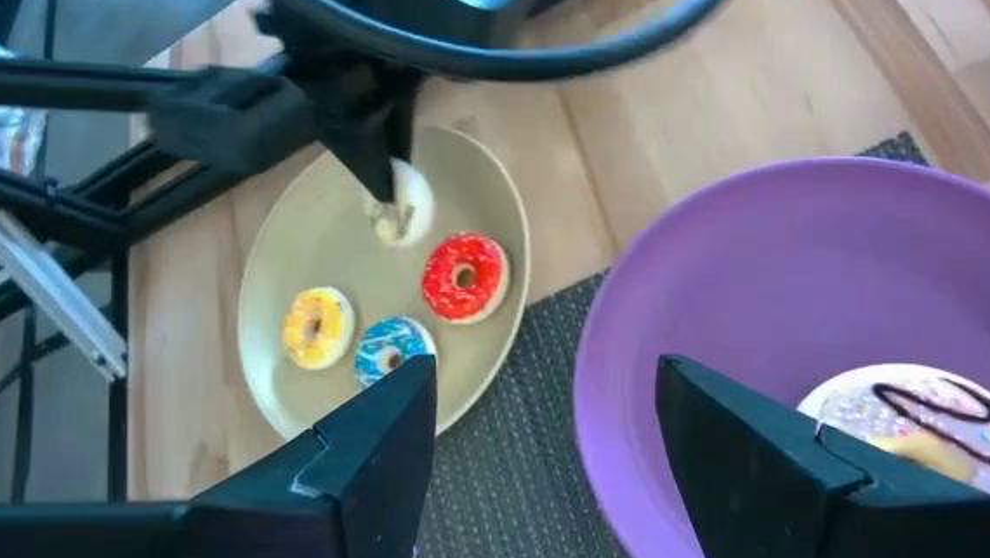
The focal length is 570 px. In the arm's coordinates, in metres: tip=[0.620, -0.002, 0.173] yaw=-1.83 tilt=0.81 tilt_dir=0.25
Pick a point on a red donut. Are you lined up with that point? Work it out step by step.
Red donut: pixel (466, 275)
Where the gripper would land if lowered straight down: (701, 443)
Offset right in the image ≈ -0.111 m
Offset up in the image ≈ 0.091 m
Image right, in the arm's axes = (cos(yaw), sin(yaw)) = (cos(-1.83), sin(-1.83)) = (-0.256, -0.967)
Image up, in the arm's axes = (-sin(yaw), cos(yaw)) = (0.967, -0.256)
Move = offset right * image right + offset up * image up = -0.111 * (-0.256, -0.967) + 0.091 * (0.967, -0.256) = (0.116, 0.084) m
New position = tip + move = (0.620, -0.002) + (0.116, 0.084) = (0.736, 0.082) m
Length of the move = sqrt(0.116^2 + 0.084^2) = 0.143 m
Lined up (within 0.02 m)? 0.143 >= 0.02, so no
